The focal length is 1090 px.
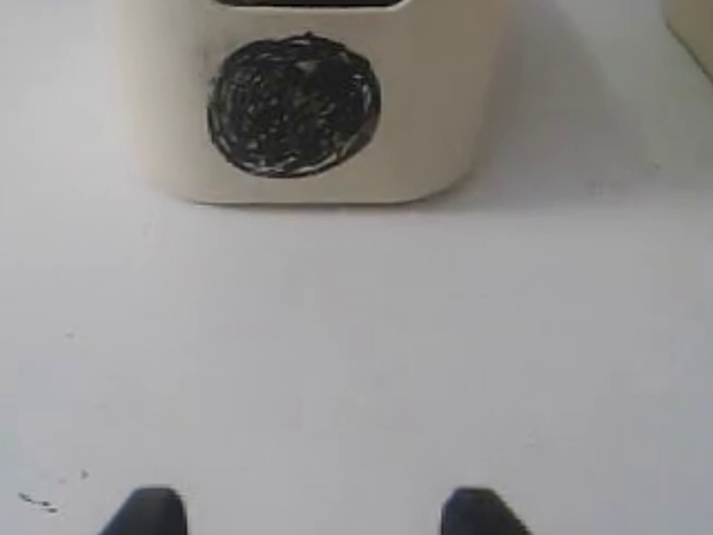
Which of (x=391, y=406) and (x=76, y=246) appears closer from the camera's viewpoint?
(x=391, y=406)

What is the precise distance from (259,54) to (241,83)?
0.047 feet

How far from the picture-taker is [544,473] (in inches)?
13.64

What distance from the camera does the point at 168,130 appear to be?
1.423 feet

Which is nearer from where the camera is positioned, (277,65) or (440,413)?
(440,413)

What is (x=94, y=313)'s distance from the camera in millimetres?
401

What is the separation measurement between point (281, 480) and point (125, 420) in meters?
0.058

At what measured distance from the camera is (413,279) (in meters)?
0.426

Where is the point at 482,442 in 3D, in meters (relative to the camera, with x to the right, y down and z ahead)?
(0.040, 0.056, 0.356)

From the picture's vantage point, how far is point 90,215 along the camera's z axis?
0.452 m

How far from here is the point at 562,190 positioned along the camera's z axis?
0.484 m

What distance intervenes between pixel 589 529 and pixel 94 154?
278 millimetres

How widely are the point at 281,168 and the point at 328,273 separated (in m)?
0.048

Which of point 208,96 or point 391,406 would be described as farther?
point 208,96

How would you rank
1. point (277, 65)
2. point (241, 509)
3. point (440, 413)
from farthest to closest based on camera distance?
1. point (277, 65)
2. point (440, 413)
3. point (241, 509)

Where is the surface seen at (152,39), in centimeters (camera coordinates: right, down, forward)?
(-7.6, -8.5, 40.6)

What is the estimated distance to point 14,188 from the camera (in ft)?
1.529

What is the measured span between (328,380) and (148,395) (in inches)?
2.43

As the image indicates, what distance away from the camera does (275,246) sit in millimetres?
440

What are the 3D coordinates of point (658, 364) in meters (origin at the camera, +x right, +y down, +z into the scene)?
(0.106, 0.034, 0.392)

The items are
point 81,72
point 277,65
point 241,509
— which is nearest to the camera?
point 241,509

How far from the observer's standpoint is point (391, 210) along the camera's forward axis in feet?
1.521

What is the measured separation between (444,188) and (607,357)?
110mm
